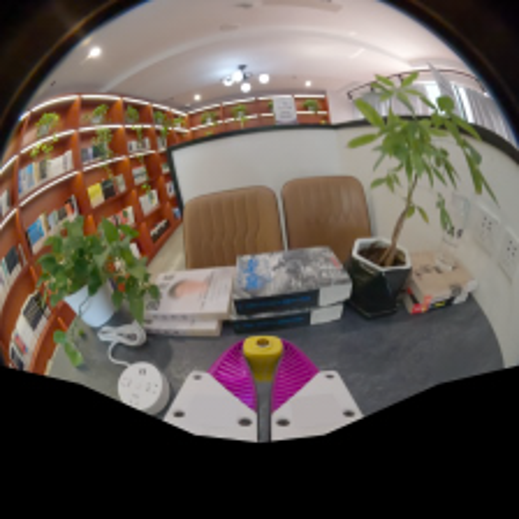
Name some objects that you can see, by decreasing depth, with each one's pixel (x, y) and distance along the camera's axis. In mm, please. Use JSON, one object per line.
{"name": "green potted plant", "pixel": [311, 105], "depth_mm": 3359}
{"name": "book", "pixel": [96, 195], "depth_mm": 1448}
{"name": "brown leather chair", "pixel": [332, 212], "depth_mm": 879}
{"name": "brown leather chair", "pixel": [218, 228], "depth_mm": 826}
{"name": "book", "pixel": [202, 293], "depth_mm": 406}
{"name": "book", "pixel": [181, 325], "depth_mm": 366}
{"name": "book", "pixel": [300, 276], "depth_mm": 353}
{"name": "book", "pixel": [311, 316], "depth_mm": 350}
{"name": "black plant pot", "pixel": [376, 290], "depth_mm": 308}
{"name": "white round power strip", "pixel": [142, 385], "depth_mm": 240}

